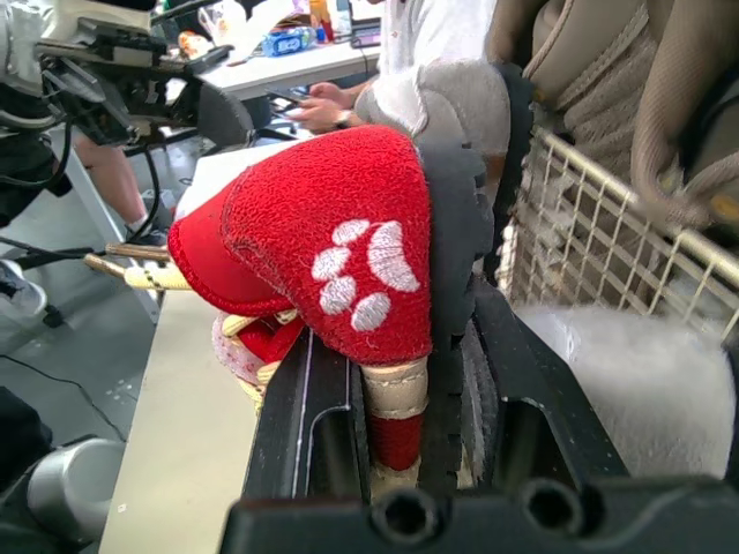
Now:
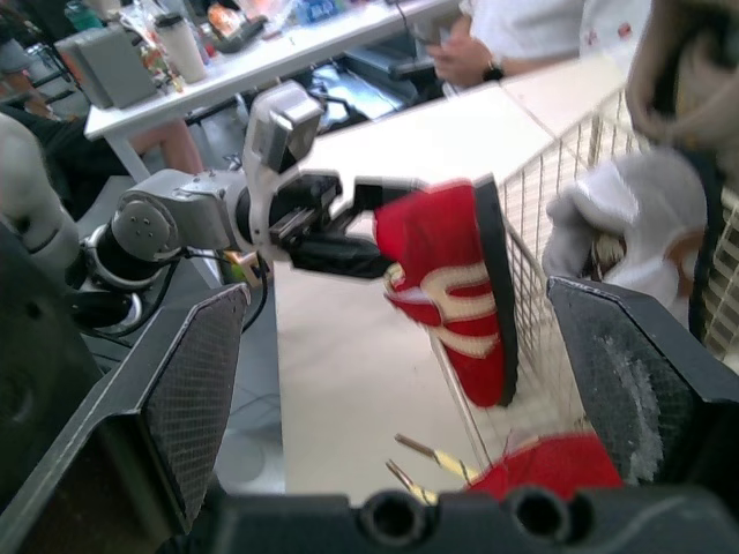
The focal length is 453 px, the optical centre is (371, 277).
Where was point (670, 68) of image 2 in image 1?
[516, 32]
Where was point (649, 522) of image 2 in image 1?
on the gripper
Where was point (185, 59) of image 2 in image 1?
hidden
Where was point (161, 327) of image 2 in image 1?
on the gripper
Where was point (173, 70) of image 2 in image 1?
hidden
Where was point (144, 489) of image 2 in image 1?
on the gripper
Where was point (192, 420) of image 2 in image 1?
on the gripper
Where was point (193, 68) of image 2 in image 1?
hidden
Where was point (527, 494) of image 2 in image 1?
on the gripper
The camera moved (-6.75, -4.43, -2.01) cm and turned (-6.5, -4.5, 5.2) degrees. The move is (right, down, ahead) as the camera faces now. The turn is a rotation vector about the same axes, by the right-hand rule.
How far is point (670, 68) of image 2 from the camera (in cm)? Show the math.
In image 1: (516, 32)
Lens distortion: small
Without the rotation = (516, 32) rotated by (6.5, 4.5, -5.2) degrees = (541, -63)
Shift in y = -63 - 68 = -131 px
Pixels from centre = -63 - 277 = -340 px
Depth = (focal length * move down - pixels from centre * move ahead) / shift = (453 * (-4.43) - (-340) * (-2.01)) / (-131) = (-2006.79 - 683.4) / (-131) = -2690.19 / (-131) = 20.5 cm
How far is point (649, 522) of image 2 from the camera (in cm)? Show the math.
In image 1: it moves with the camera, so can't triangulate
Depth ≈ 4.7 cm
